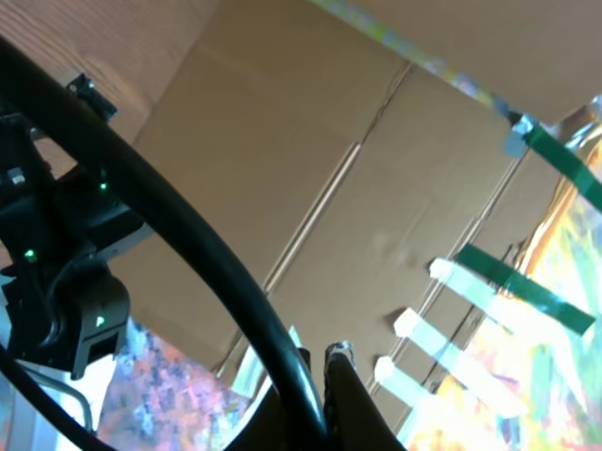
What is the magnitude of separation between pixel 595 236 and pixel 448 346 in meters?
0.388

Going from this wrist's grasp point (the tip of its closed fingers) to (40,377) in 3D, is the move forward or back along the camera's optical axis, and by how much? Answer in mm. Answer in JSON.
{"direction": "forward", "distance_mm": 229}

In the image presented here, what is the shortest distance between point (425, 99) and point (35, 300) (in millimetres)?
804

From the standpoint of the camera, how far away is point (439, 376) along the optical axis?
0.852m

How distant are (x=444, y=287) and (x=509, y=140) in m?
0.345

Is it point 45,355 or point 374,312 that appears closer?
point 45,355

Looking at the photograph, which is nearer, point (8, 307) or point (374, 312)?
point (8, 307)

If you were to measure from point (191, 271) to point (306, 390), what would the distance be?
0.893 metres

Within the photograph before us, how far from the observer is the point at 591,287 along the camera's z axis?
818 mm

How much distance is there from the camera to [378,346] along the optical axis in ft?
2.856

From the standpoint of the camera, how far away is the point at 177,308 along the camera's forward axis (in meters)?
0.925

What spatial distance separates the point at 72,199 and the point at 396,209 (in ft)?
2.209

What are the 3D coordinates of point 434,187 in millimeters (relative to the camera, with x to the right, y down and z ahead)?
(289, -83, 865)

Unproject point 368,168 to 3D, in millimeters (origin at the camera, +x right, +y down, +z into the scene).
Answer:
(147, -125, 884)

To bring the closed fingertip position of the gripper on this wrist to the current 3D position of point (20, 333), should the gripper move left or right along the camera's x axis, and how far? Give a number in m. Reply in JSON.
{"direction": "left", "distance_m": 0.214}

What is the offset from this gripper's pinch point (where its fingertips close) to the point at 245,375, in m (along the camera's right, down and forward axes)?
(-0.126, 0.296, 0.807)

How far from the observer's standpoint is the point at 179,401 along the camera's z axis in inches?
36.63

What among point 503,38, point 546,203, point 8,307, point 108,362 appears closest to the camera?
point 8,307

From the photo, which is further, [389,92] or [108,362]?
[389,92]

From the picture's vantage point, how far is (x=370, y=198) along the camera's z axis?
88.2 centimetres

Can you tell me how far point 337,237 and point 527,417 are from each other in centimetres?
55.3

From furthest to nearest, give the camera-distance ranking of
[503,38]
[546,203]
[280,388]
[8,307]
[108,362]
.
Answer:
[546,203] > [503,38] > [108,362] > [8,307] > [280,388]

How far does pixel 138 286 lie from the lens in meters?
0.935

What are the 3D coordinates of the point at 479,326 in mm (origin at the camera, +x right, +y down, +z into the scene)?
(381, 215, 844)

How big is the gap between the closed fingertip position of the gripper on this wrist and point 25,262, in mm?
309

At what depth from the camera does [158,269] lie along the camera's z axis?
93.1 cm

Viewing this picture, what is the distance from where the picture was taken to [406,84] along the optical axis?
880 mm
